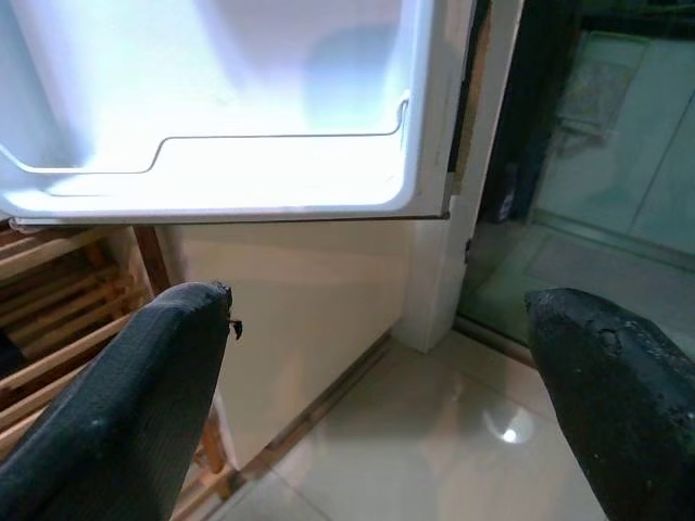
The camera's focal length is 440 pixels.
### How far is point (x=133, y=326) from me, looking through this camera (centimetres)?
I'd estimate 7.1 cm.

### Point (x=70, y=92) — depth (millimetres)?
344 mm or so.

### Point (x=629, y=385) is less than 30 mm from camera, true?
no

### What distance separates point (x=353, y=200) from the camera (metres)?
Somewhere near 0.332 m.

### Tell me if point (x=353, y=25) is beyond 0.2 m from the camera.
yes

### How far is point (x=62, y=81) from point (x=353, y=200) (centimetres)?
Roughly 24.6 cm.

